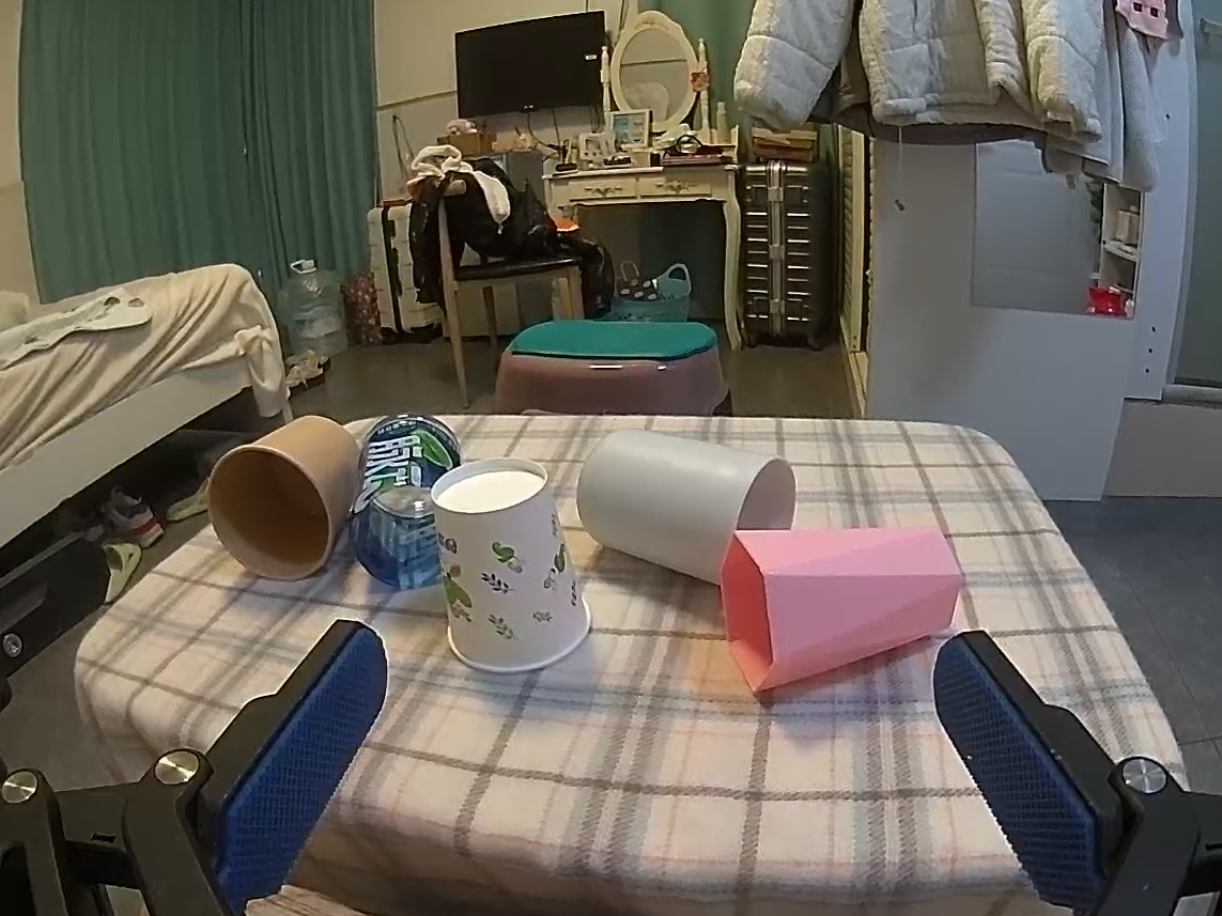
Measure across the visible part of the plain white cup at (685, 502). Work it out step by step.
Physical size ≈ 6.6 cm
Endpoints: (670, 570), (699, 440)
Size in pixels = √((699 - 670)² + (570 - 440)²) = 133 px
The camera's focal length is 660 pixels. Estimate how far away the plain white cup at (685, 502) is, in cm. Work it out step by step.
Depth = focal length × physical size / size in pixels = 660 × 6.6 / 133 = 32.8 cm
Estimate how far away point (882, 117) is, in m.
0.921
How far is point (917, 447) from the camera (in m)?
0.471
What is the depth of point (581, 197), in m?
2.402
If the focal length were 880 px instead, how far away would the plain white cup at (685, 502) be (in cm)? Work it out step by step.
Depth = focal length × physical size / size in pixels = 880 × 6.6 / 133 = 43.7 cm
